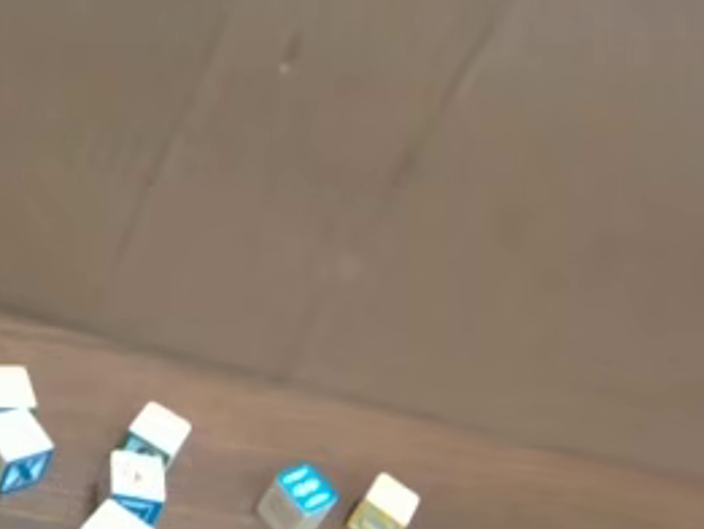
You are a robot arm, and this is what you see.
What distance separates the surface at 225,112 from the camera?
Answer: 52 centimetres.
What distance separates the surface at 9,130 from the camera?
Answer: 49 centimetres.
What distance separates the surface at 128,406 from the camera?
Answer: 55 centimetres.
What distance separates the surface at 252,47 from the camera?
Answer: 50 centimetres.
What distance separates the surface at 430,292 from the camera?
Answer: 63 centimetres.
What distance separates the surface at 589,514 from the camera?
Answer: 70 centimetres.
